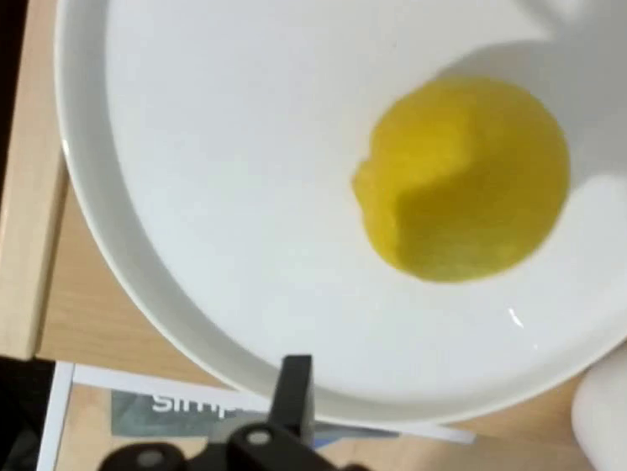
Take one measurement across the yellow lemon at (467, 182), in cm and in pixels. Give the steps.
Physical size ≈ 7.1 cm
Edge pixels: (371, 142), (555, 218)
Size in the image = √((555 - 371)² + (218 - 142)²) = 199 px
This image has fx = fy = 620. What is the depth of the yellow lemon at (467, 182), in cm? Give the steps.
Distance = focal length · physical size / size in the image = 620 · 7.1 / 199 = 22.1 cm
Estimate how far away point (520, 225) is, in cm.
21.2
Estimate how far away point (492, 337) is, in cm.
28.4
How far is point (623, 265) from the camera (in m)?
0.277
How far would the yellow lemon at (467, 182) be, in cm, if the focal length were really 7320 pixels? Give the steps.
Distance = focal length · physical size / size in the image = 7320 · 7.1 / 199 = 261.2 cm
